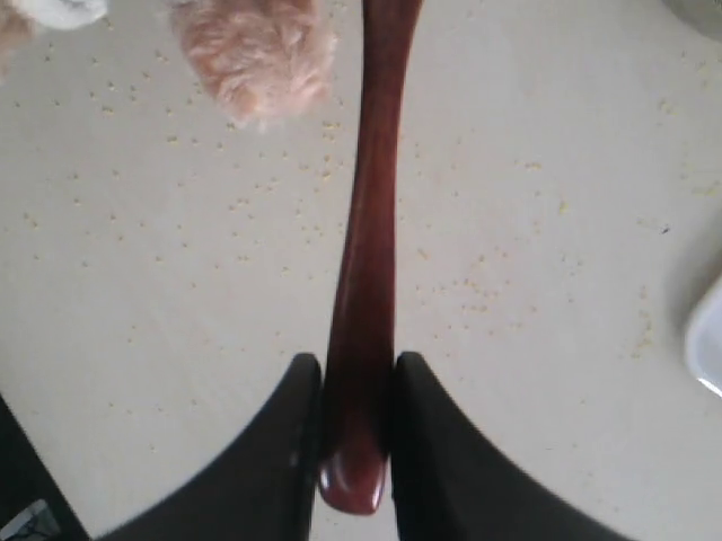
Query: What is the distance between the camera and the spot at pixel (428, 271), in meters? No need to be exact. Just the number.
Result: 0.29
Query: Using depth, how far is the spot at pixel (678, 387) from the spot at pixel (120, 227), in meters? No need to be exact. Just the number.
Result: 0.32
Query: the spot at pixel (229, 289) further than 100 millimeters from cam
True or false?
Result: true
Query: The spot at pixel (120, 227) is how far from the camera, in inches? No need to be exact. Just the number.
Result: 11
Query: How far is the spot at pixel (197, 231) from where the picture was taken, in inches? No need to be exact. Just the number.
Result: 11
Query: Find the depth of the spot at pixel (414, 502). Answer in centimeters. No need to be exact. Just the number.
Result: 8
